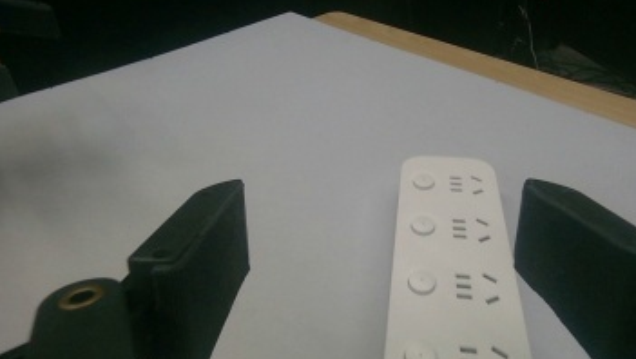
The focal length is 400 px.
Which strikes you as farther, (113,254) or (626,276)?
(113,254)

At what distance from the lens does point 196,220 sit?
79 millimetres

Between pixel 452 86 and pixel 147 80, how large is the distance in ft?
1.236

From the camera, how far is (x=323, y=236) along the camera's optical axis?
0.932 feet

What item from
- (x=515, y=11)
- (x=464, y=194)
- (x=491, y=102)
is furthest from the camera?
(x=515, y=11)

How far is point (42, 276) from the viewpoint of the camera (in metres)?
0.278

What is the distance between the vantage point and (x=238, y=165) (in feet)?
1.173

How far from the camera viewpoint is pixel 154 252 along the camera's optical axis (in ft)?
0.223

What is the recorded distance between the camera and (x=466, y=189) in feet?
0.861

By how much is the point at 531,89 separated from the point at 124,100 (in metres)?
0.479

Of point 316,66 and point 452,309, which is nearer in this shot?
point 452,309

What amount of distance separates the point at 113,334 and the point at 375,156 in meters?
0.312

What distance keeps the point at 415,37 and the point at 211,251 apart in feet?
2.012

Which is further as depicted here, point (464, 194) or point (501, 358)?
point (464, 194)

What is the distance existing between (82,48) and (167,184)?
341mm

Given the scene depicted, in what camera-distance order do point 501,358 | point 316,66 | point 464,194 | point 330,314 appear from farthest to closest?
point 316,66
point 464,194
point 330,314
point 501,358

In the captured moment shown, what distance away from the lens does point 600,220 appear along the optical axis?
0.074m

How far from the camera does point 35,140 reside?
1.378 feet

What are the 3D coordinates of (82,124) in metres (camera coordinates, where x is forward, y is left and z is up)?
(0.440, 0.255, 0.060)

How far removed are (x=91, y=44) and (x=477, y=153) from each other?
0.533 meters

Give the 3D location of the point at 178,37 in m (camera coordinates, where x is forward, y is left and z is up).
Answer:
(0.633, 0.219, 0.225)

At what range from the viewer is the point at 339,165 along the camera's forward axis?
0.346 m

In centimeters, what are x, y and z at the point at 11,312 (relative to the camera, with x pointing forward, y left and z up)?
(25.8, 19.2, -8.4)
